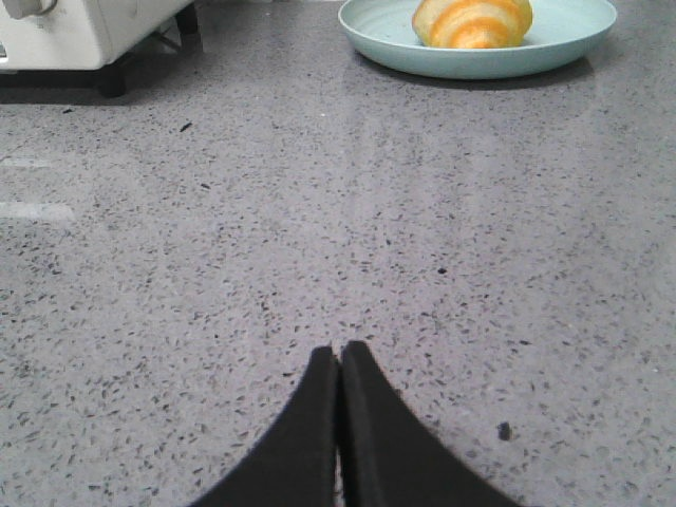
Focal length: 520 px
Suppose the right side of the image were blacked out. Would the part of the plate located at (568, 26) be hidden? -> yes
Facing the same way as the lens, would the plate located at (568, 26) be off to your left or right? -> right
